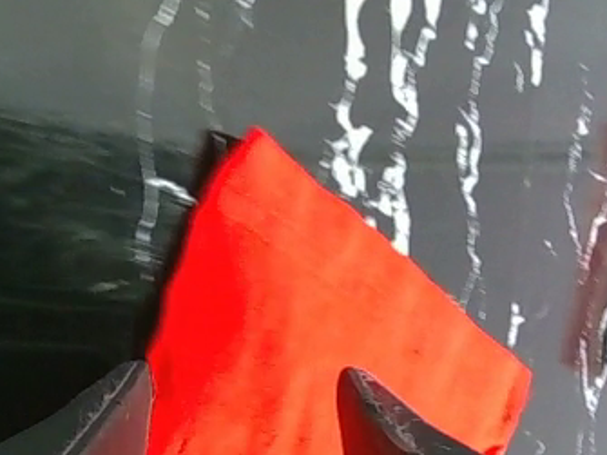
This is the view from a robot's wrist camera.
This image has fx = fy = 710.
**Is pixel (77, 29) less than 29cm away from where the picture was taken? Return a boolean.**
True

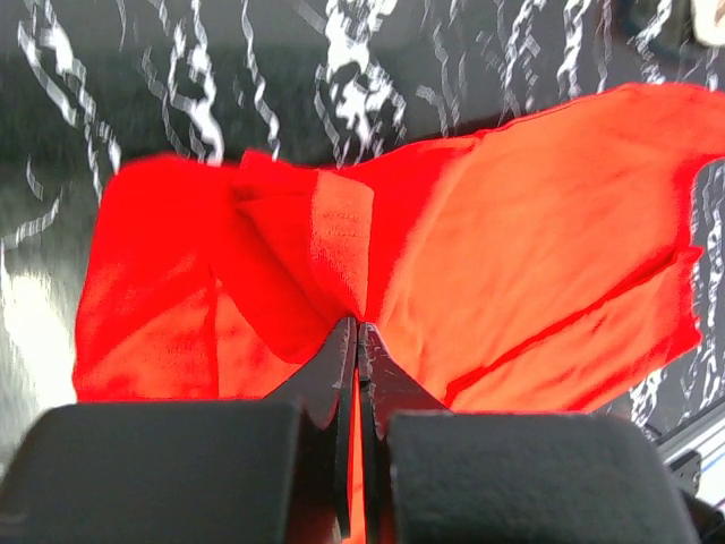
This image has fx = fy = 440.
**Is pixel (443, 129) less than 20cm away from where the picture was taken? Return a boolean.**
False

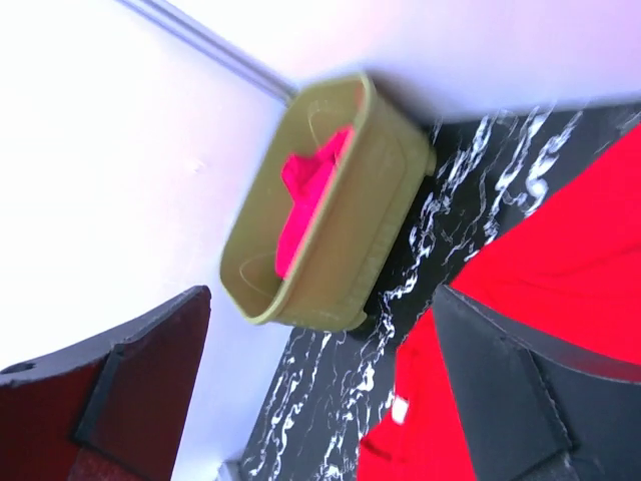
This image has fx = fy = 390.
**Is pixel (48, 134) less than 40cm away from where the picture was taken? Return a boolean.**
False

